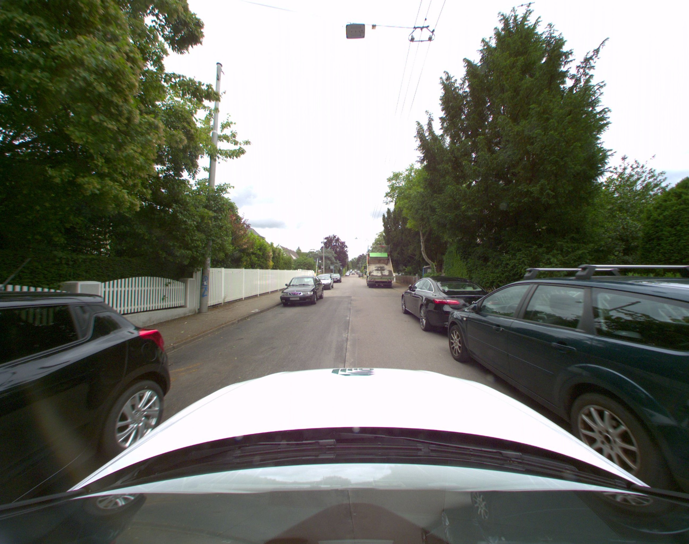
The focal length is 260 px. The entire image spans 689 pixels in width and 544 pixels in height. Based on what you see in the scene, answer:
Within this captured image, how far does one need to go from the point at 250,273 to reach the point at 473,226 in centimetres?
1209

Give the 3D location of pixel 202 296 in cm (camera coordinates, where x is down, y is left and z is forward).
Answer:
(95, 536, 942)

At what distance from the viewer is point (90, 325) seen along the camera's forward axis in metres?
2.11

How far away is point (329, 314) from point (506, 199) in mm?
7990

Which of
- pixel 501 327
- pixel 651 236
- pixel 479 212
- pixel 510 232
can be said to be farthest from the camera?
pixel 479 212

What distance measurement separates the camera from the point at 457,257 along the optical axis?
13.7m

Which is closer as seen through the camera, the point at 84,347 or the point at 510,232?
the point at 84,347

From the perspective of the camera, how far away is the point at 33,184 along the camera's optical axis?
4.38 m

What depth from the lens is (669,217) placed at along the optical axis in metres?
7.03

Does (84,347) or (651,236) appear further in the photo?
(651,236)

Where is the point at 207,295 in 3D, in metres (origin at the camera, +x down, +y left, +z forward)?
(0.92, 5.27, 9.56)

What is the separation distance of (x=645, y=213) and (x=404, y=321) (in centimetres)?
804

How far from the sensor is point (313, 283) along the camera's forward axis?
1478 cm

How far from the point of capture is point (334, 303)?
1288 centimetres

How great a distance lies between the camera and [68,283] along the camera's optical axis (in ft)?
18.6

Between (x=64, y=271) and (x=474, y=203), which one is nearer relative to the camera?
(x=64, y=271)

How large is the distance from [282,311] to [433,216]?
7488mm

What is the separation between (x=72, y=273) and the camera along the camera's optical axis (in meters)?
5.71

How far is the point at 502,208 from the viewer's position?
10422mm

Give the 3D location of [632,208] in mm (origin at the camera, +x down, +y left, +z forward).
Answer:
(-2254, -10463, 9531)

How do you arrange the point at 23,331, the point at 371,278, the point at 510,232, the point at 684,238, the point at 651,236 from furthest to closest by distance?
the point at 371,278 > the point at 510,232 > the point at 651,236 > the point at 684,238 > the point at 23,331

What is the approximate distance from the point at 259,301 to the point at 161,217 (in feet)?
22.5

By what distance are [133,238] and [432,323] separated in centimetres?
928
